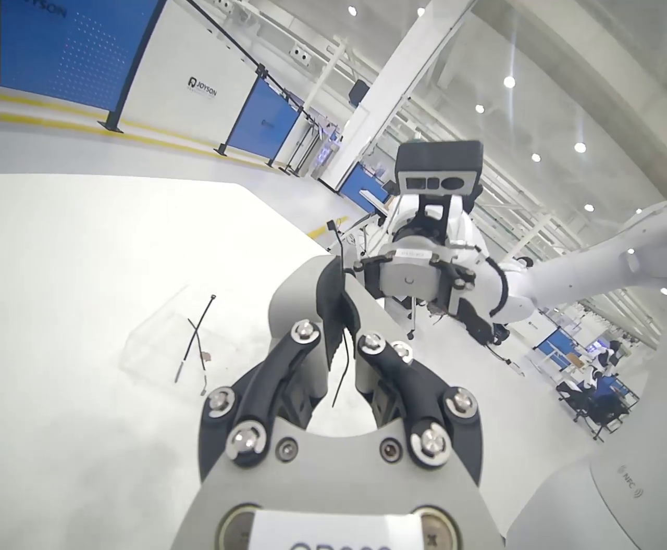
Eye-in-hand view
Is the camera more than 7 m away from the spot at pixel column 266, row 55? (yes/no)
No.
Is the camera more than 0.08 m away from the spot at pixel column 102, row 385? (yes/no)
Yes.
Is the camera more than 0.7 m away from the spot at pixel column 257, row 346? (yes/no)
No.
Is the camera more than 1.4 m away from the spot at pixel column 401, row 17? (yes/no)
Yes.
Is the camera more than 0.4 m away from the spot at pixel column 84, row 392? (yes/no)
No.
Is the camera more than 2.6 m away from the spot at pixel column 507, row 213? (yes/no)
Yes.
